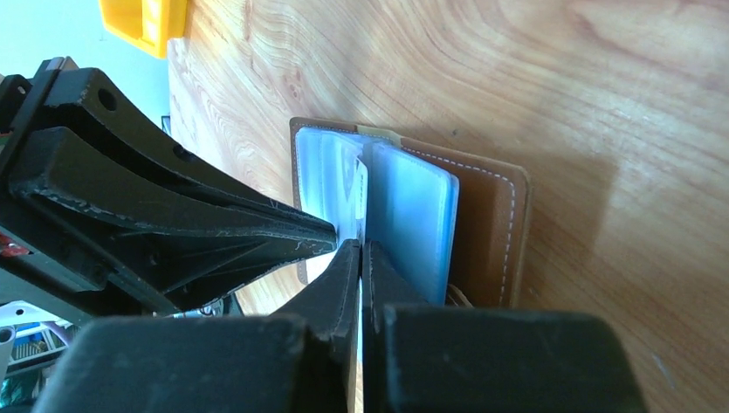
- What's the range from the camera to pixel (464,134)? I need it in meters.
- 0.125 meters
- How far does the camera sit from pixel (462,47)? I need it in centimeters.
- 12.0 centimeters
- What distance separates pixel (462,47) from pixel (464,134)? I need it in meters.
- 0.028 meters
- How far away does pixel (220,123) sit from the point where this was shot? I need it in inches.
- 14.5 inches
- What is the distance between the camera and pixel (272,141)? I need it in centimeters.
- 26.2 centimeters
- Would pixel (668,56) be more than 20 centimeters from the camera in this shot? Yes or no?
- no
